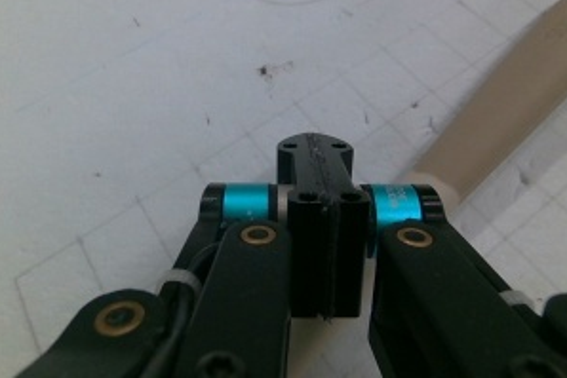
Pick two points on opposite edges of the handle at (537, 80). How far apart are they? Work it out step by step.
Physical size ≈ 2.3 cm
Opposite edges: (508, 52), (561, 104)
Apparent size = √((561 - 508)² + (104 - 52)²) = 74 px
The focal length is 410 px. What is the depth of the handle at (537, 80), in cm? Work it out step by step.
Depth = focal length · physical size / apparent size = 410 · 2.3 / 74 = 12.7 cm
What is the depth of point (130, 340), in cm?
4.7
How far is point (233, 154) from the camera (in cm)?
13.1
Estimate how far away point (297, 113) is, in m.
0.138
